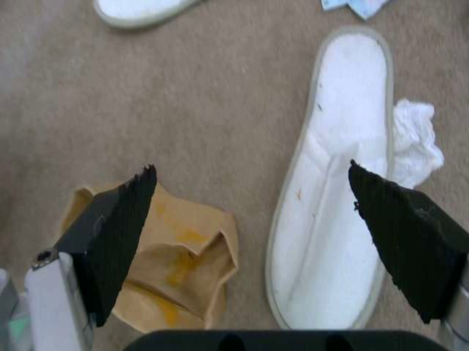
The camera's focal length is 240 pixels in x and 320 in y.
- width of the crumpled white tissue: 4.1cm.
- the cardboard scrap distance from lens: 25.7cm.
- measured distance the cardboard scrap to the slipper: 17.6cm.
